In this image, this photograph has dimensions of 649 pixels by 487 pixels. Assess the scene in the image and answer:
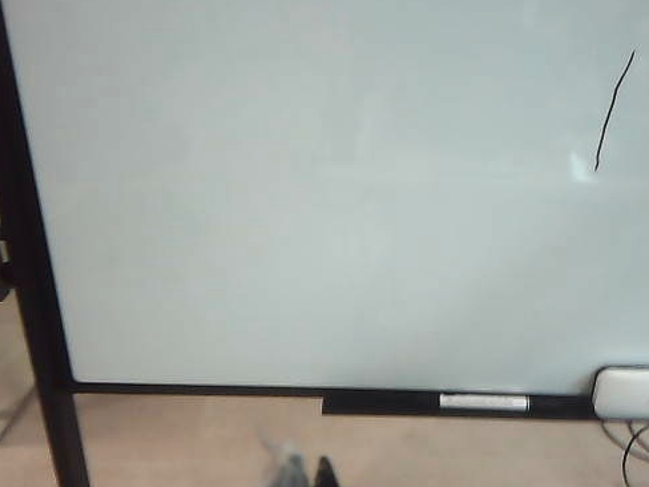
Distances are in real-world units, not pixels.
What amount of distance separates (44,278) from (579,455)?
4.607ft

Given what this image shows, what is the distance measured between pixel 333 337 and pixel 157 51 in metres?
0.357

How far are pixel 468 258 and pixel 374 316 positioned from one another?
0.127 metres

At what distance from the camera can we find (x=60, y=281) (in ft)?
2.250

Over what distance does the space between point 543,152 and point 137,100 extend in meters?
0.403

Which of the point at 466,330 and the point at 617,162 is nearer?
the point at 617,162

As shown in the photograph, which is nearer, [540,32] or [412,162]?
[540,32]

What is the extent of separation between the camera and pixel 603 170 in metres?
0.603

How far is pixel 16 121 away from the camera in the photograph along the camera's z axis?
597 millimetres

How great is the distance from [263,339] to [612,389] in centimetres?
41.2

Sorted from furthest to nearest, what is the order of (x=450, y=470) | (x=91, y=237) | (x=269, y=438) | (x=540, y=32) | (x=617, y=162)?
(x=269, y=438) > (x=450, y=470) > (x=91, y=237) > (x=617, y=162) > (x=540, y=32)

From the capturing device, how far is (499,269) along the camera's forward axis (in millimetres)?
657

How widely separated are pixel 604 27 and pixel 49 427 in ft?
2.470

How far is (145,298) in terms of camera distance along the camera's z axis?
2.268 feet

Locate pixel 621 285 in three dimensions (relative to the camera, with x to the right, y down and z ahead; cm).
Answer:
(33.3, 4.7, 65.8)

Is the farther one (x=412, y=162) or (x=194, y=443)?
(x=194, y=443)

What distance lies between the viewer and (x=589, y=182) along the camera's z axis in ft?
1.998

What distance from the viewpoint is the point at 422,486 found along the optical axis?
147.8 centimetres

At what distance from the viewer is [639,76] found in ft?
1.839

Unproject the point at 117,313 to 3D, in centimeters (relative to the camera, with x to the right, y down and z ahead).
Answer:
(-23.2, 7.9, 70.1)

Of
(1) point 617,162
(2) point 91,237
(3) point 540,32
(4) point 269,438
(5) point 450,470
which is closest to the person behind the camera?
(3) point 540,32

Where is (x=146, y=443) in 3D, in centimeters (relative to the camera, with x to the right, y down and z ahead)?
(-46.1, 52.3, 162.5)

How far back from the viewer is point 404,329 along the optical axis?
697mm
